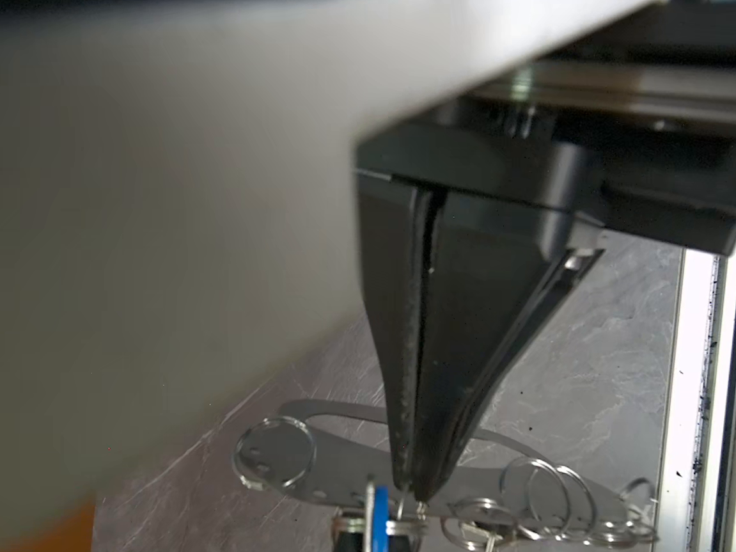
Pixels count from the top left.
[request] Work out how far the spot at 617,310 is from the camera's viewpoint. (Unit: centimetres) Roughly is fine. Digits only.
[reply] 37
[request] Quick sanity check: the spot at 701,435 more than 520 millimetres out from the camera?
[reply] No.
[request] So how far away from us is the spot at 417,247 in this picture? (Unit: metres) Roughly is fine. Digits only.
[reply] 0.08
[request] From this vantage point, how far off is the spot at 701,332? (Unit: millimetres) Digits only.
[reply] 355
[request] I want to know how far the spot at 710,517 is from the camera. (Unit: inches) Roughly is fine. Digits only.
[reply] 13
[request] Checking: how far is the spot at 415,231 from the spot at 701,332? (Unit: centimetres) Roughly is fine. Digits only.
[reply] 39
